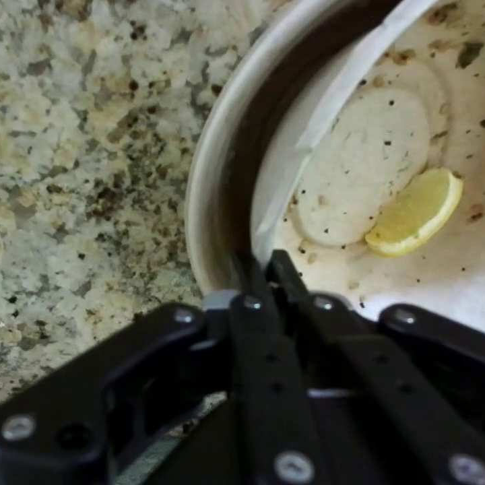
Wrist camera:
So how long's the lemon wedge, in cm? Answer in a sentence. It's 5.5 cm long.
